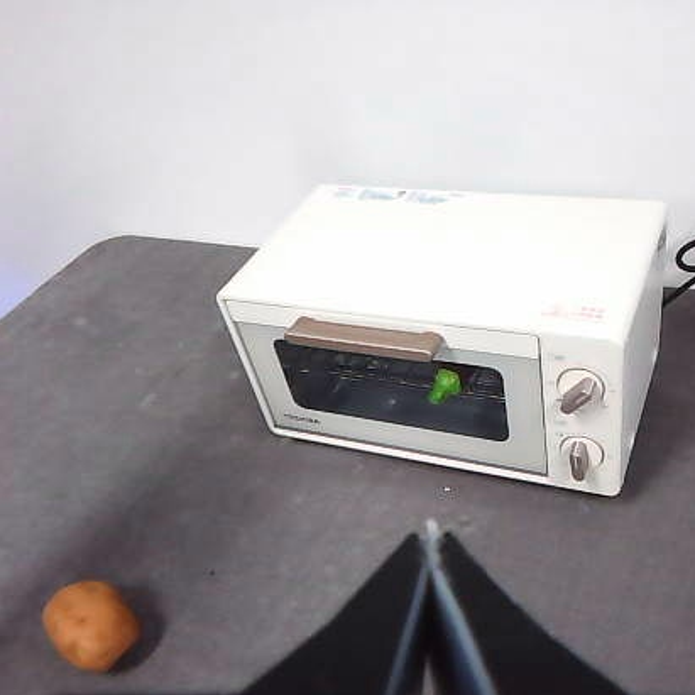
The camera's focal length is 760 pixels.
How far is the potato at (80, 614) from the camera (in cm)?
65.9
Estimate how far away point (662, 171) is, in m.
0.84
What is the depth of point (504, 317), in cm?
59.5
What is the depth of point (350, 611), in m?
0.10
